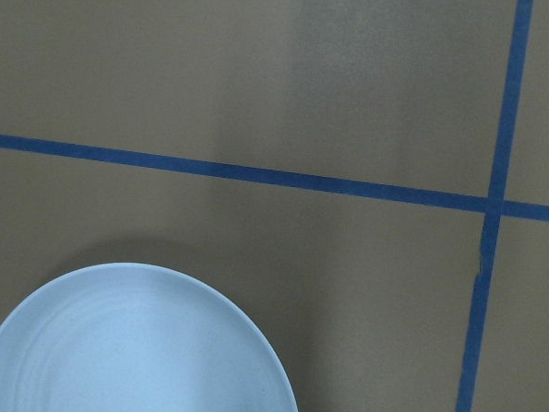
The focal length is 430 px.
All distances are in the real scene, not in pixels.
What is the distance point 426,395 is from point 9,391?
28.5cm

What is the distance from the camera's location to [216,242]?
0.973 feet

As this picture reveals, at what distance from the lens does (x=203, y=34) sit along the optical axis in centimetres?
29.3

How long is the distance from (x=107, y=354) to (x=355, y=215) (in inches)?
7.79

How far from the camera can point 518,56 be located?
272mm

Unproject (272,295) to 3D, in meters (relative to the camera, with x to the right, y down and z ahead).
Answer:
(-0.001, 0.062, 0.293)

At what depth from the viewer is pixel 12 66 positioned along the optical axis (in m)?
0.308

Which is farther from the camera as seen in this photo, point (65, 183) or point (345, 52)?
point (65, 183)

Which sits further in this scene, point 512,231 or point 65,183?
point 65,183

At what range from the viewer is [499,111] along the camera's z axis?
0.274 m

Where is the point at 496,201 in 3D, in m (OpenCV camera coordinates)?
(0.142, -0.003, 0.275)

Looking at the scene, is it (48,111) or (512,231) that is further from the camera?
(48,111)

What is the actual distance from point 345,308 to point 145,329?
0.453 ft

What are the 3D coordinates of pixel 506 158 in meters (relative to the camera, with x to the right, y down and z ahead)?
(0.148, -0.030, 0.274)

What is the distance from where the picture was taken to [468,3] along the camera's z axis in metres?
0.274

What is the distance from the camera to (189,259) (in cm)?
30.0

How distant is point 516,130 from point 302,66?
0.469 ft

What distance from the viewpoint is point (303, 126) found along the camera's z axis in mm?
287

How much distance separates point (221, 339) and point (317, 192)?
0.118 meters

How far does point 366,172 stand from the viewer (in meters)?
0.283

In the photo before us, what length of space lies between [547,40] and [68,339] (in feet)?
1.223
